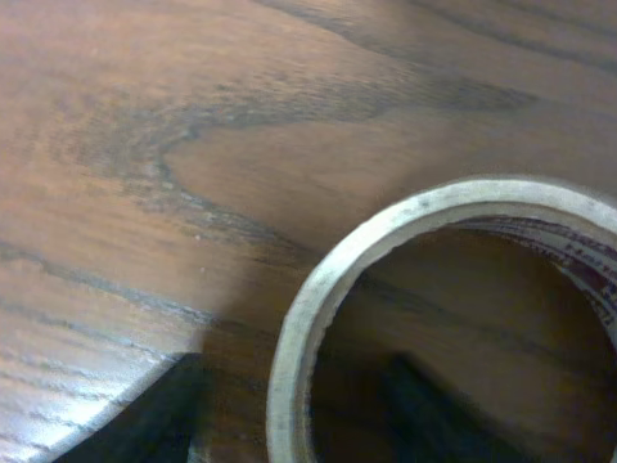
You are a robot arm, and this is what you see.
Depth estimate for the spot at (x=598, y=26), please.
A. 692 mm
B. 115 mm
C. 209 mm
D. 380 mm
B

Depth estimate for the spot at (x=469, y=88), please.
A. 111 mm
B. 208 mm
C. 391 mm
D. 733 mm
A

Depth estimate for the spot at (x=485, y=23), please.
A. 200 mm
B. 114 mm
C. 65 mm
B

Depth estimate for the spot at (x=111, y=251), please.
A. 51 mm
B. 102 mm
B

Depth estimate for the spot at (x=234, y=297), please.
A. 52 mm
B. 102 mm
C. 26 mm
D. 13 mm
B

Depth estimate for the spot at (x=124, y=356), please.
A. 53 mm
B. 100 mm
B

